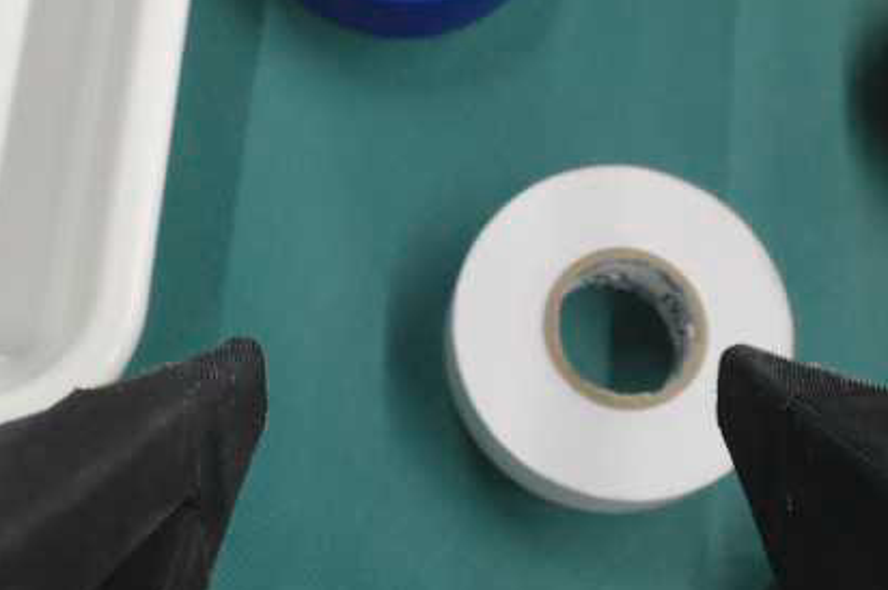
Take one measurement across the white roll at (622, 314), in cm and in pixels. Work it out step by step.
Actual size ≈ 7.7 cm
Edge pixels: (532, 490), (690, 186)
Size in pixels = √((690 - 532)² + (490 - 186)²) = 343 px
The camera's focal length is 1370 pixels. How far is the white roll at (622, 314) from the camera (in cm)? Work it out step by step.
Depth = focal length × actual size / size in pixels = 1370 × 7.7 / 343 = 30.8 cm
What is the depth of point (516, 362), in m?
0.292
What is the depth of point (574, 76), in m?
0.332
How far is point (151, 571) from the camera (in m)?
0.139
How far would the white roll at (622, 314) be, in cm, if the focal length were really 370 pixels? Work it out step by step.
Depth = focal length × actual size / size in pixels = 370 × 7.7 / 343 = 8.3 cm
